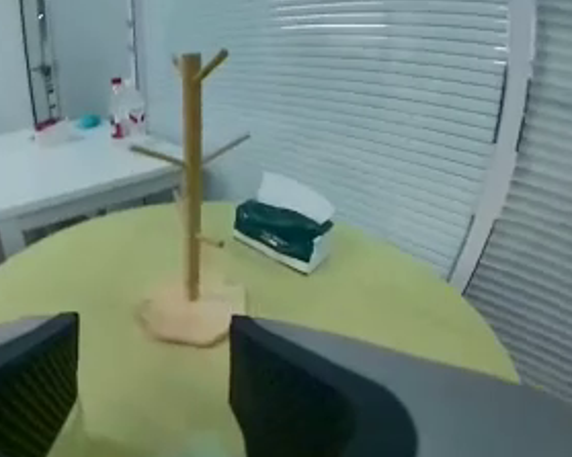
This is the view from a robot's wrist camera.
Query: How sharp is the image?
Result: Somewhat soft and blurry
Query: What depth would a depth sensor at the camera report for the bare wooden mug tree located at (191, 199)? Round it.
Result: 35cm
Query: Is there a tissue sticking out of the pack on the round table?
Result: Yes, a white tissue is sticking out of the top of the pack.
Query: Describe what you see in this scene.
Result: A wooden stand with several short branches sits on a round yellow-green table, next to a green and white pack of tissues. Behind it are window blinds and a white table holding plastic bottles and a few small items. Dark gripper fingers reach in from the bottom of the view.
